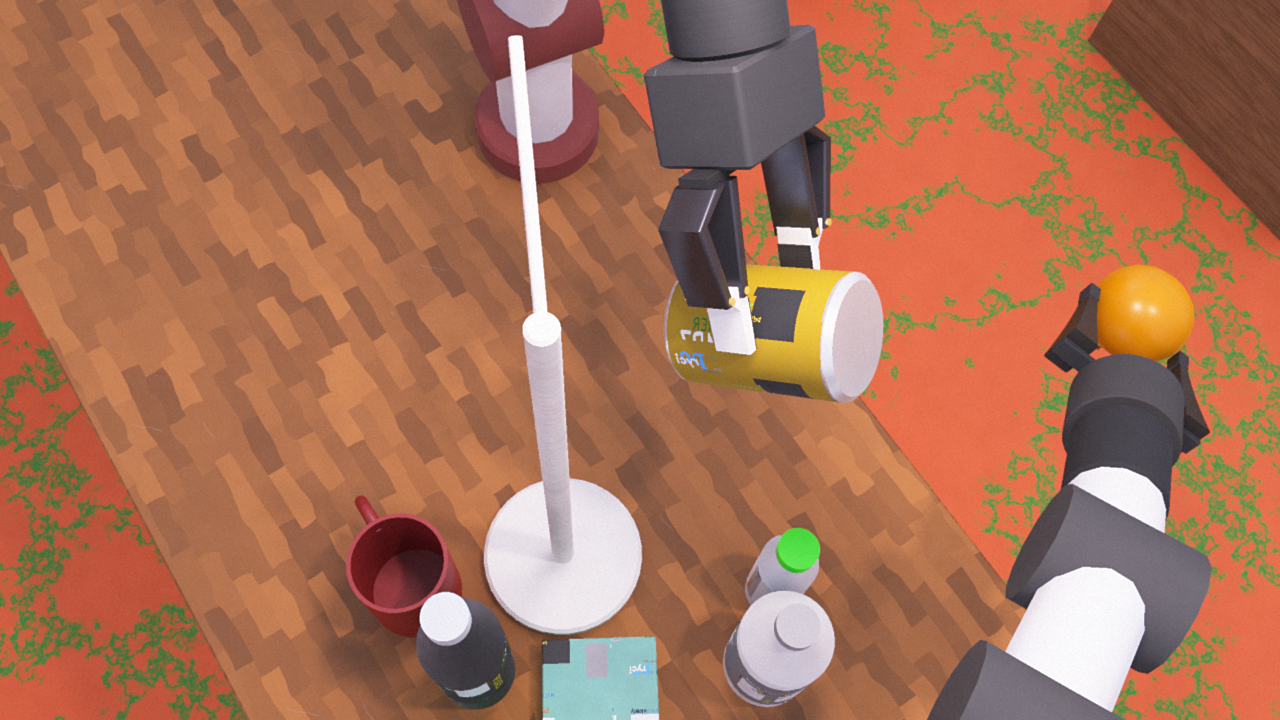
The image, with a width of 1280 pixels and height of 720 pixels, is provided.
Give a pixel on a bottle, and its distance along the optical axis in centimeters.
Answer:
(778, 648), 82.4 centimeters

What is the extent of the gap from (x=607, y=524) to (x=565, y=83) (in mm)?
383

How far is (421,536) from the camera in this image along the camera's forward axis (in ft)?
3.091

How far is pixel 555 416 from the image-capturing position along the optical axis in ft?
2.142

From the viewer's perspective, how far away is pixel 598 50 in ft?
6.681

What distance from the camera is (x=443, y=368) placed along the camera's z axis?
1.052 m

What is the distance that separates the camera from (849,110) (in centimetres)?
200.9

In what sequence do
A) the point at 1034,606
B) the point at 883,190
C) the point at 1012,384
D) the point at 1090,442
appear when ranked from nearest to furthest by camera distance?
the point at 1034,606
the point at 1090,442
the point at 1012,384
the point at 883,190

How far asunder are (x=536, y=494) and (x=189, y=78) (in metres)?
0.542

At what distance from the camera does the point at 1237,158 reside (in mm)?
1924

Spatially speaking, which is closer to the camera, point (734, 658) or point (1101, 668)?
point (1101, 668)

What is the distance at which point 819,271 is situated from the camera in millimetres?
676

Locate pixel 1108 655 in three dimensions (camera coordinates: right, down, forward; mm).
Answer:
(257, 162, 660)

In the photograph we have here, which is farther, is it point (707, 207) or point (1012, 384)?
point (1012, 384)

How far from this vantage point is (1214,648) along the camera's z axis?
5.529 ft

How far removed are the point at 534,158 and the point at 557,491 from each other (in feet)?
1.363

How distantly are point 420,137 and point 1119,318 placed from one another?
0.643 m

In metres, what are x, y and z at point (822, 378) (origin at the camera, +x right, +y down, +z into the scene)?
(0.099, 0.010, 0.654)
